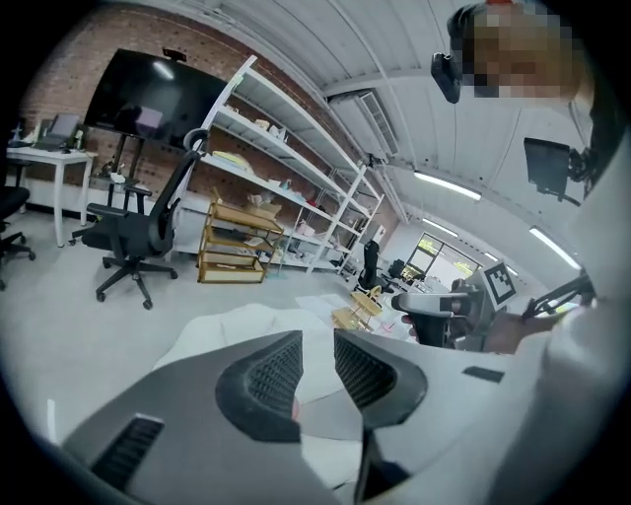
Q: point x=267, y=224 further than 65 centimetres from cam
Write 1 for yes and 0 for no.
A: 1
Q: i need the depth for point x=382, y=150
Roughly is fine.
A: 218 centimetres.
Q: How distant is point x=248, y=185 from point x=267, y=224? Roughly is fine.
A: 85 centimetres.
